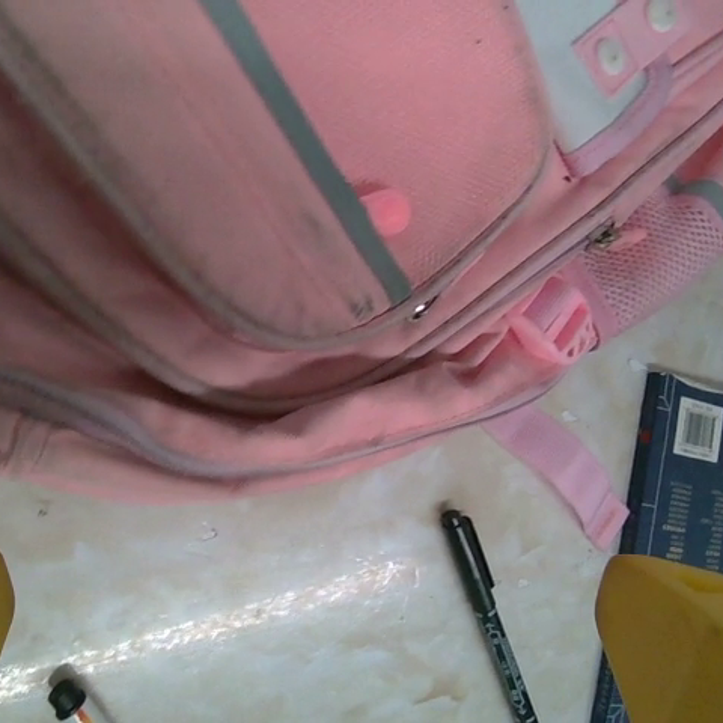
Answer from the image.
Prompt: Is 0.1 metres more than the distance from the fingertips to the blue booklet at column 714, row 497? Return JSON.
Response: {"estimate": false}

